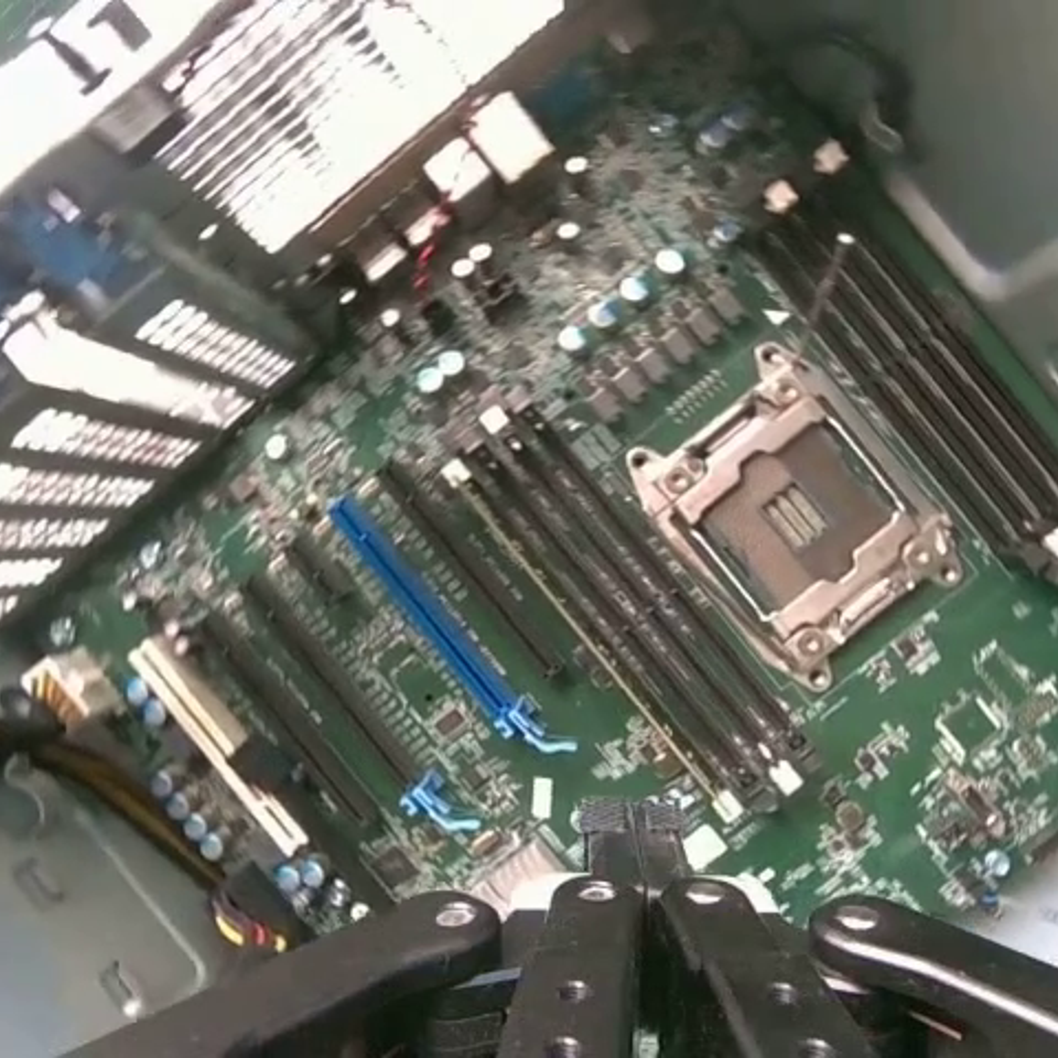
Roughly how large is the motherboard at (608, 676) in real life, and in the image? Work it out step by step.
True size ~ 28.4 cm
Endpoints: (391, 900), (970, 304)
Size in the image = sqrt((970 - 391)**2 + (900 - 304)**2) = 831 px
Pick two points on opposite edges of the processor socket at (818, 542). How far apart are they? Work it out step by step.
True size ~ 8.3 cm
Endpoints: (718, 419), (877, 614)
Size in the image = sqrt((877 - 718)**2 + (614 - 419)**2) = 252 px
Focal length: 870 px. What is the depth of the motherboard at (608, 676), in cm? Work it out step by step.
Depth = focal length * true size / size in the image = 870 * 28.4 / 831 = 29.7 cm
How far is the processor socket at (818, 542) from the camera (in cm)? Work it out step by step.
Depth = focal length * true size / size in the image = 870 * 8.3 / 252 = 28.7 cm
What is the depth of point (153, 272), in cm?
19.0
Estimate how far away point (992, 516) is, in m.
0.286
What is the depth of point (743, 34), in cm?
29.1
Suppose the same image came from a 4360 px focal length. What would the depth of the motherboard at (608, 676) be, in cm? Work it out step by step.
Depth = focal length * true size / size in the image = 4360 * 28.4 / 831 = 149.0 cm
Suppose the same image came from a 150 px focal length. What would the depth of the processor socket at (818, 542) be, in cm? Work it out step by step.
Depth = focal length * true size / size in the image = 150 * 8.3 / 252 = 4.9 cm
